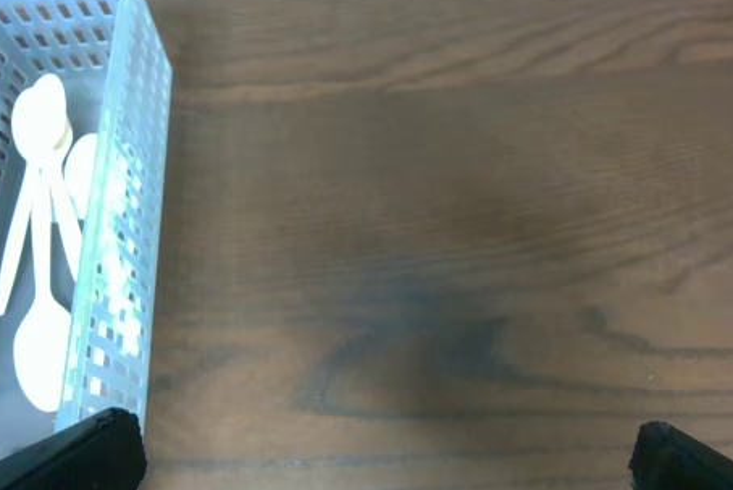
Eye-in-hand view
Laterally, the white spoon at (41, 337) lies away from the gripper tips by 201 mm to the left.
Centering the tool tip on the white utensil handle at (23, 204) calls for a sideways translation of 235 mm to the left.
The gripper's remaining advance to be level with the white utensil handle at (23, 204) is 249 mm.
